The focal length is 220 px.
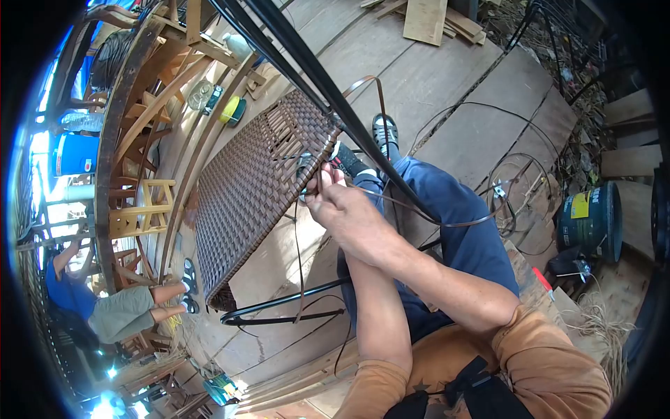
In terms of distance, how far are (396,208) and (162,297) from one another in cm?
152.5

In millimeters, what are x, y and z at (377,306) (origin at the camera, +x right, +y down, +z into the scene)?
(54, 136, 300)

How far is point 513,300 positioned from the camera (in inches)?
7.85

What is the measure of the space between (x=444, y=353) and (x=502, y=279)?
0.604ft

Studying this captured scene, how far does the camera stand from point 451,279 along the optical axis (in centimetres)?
20.7

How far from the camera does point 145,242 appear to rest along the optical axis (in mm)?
1628

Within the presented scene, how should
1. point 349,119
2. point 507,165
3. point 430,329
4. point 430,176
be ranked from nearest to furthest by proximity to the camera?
point 349,119, point 430,329, point 430,176, point 507,165

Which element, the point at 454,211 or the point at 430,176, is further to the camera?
the point at 430,176

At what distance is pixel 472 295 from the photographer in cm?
20.2

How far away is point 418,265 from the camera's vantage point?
0.671 ft

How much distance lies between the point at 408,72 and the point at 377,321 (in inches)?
34.42

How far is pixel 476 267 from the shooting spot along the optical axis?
0.35 meters

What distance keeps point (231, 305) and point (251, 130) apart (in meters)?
0.38

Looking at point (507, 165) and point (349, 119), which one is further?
point (507, 165)

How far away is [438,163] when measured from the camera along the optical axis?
2.302 ft

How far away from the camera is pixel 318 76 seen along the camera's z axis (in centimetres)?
12.0

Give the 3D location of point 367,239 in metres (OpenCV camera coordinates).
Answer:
(0.026, 0.023, 0.211)

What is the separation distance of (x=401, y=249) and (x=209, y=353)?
2.16 m

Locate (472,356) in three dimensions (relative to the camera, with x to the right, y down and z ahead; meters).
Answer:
(0.206, 0.219, 0.234)

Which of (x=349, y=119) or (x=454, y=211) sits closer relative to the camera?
(x=349, y=119)

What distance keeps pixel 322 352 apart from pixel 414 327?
80.3cm

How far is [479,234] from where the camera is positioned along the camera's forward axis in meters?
0.35

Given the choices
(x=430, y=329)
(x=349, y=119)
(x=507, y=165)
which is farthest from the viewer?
(x=507, y=165)
